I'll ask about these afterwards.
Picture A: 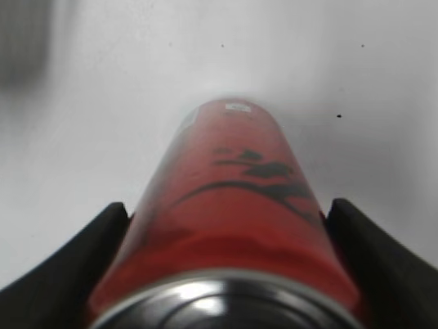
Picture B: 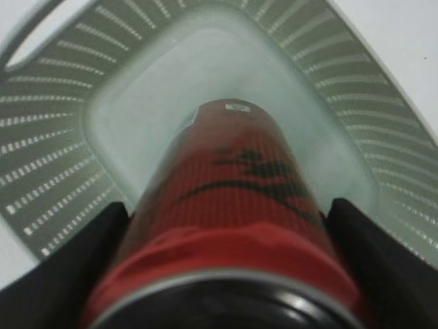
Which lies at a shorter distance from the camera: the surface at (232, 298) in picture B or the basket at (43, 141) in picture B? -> surface at (232, 298) in picture B
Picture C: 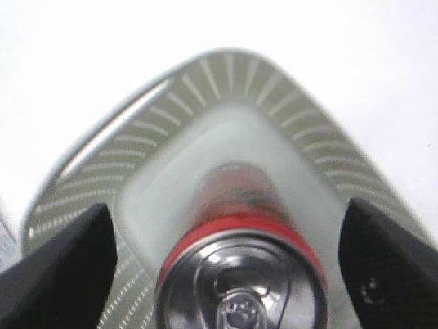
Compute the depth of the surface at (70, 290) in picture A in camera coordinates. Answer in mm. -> 78
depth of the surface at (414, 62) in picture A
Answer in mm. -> 192
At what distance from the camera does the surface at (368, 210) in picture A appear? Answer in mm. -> 223
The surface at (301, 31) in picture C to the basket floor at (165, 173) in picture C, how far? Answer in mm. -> 124
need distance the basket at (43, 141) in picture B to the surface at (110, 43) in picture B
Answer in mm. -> 64
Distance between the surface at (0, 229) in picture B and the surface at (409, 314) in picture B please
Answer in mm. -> 263
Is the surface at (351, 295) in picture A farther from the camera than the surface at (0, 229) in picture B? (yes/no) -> no
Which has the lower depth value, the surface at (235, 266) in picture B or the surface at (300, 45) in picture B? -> surface at (235, 266) in picture B
